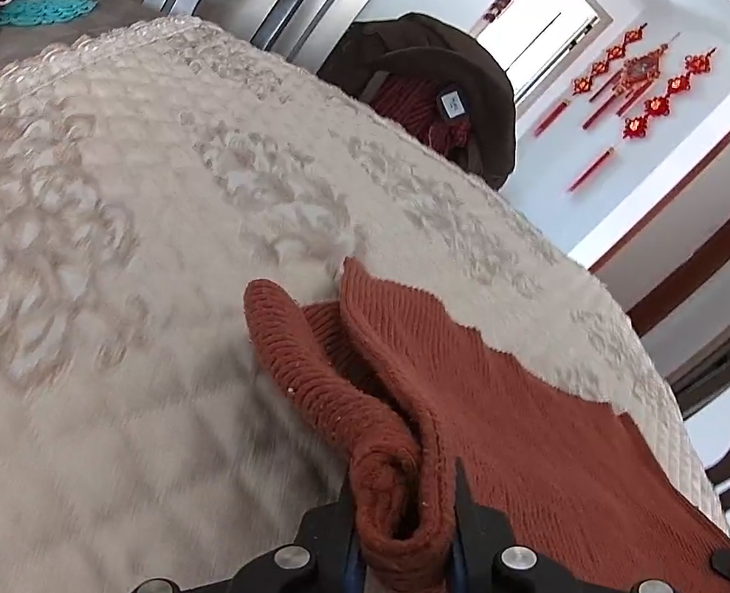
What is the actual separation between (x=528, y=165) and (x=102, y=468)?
11.295 ft

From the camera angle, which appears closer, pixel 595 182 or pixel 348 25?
pixel 348 25

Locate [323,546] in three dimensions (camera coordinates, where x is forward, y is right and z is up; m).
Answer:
(0.078, -0.009, -0.048)

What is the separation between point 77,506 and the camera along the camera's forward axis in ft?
0.34

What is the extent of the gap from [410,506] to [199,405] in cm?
9.4

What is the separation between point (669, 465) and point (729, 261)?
2.94 metres

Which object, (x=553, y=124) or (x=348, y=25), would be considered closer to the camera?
(x=348, y=25)

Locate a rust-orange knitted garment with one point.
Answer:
(483,405)

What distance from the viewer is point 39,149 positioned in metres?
0.19

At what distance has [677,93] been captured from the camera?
2.06 metres

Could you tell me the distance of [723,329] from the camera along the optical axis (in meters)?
2.34

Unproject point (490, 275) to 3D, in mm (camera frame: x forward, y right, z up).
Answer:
(425, 120, 22)

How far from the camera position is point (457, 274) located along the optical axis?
1.243 ft

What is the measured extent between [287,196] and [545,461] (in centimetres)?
23.0

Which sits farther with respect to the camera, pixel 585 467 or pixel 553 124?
pixel 553 124

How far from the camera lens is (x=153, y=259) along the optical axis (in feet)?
0.63

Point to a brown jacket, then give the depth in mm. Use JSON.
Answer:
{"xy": [446, 57], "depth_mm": 1015}

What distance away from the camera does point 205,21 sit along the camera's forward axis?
1.650 ft

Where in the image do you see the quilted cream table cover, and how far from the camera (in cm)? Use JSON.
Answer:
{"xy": [40, 323], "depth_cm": 13.6}

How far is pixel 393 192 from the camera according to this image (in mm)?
423
